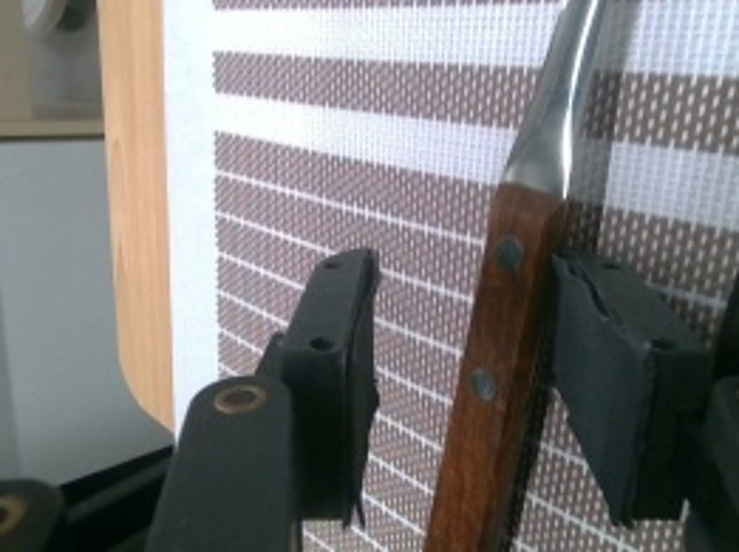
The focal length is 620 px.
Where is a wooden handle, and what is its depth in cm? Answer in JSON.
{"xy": [494, 394], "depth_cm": 10.4}
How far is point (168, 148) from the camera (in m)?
0.203
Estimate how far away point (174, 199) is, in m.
0.205
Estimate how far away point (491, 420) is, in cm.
10.6
